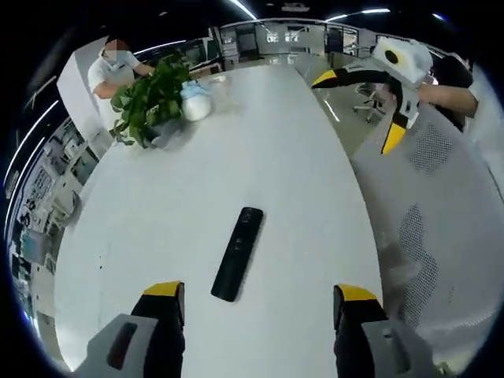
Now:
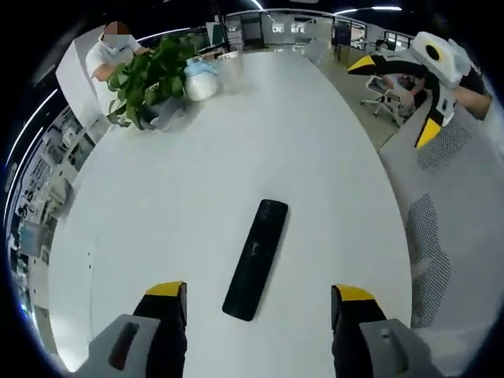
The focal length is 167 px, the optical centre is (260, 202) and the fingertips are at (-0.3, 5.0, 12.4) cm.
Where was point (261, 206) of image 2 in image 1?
[242, 212]
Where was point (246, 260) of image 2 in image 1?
[230, 253]
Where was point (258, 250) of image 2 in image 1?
[240, 246]
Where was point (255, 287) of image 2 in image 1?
[236, 276]
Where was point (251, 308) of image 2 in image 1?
[234, 292]
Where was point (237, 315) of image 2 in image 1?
[223, 297]
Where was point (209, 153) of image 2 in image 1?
[202, 170]
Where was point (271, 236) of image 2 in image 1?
[249, 235]
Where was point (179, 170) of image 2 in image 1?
[178, 185]
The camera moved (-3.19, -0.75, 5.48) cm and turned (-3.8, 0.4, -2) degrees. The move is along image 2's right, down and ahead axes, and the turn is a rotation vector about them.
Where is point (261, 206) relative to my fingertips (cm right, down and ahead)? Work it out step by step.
Same point in image 1: (242, 212)
Lens distortion: small
Corrected for the turn = (242, 212) rotated by (3.8, -0.4, 2) degrees = (241, 200)
Shift in x = 241 - 261 = -20 px
Pixels from centre = 241 - 260 = -19 px
Depth = (focal length × move right - pixels from centre × move ahead) / shift = (167 × (-3.19) - (-19) × 5.48) / (-20) = (-532.73 - (-104.12)) / (-20) = -428.61 / (-20) = 21.4 cm
Right of the camera = (x - centre x) × depth / focal length = (261 - 260) × 21.4 / 167 = 0.1 cm
Down from the camera = (y - centre y) × depth / focal length = (206 - 202) × 21.4 / 167 = 0.5 cm
From the fingertips = (right, down, depth) - fingertips = (0.1, 0.5, 21.4) - (-0.3, 5.0, 12.4) = (0.4, -4.5, 9.0) cm
Would closing now pinch that exact spot? no
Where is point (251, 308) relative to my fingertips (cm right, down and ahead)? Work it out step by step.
Same point in image 1: (234, 292)
Lens distortion: too large to triangulate
Depth by eye ≈ 15.4 cm
Right of the camera ≈ -0.9 cm
Down from the camera ≈ 11.4 cm
From the fingertips = (right, down, depth) - fingertips = (-0.9, 11.4, 15.4) - (-0.3, 5.0, 12.4) = (-0.6, 6.4, 3.0) cm
Would closing now pinch that exact spot? no
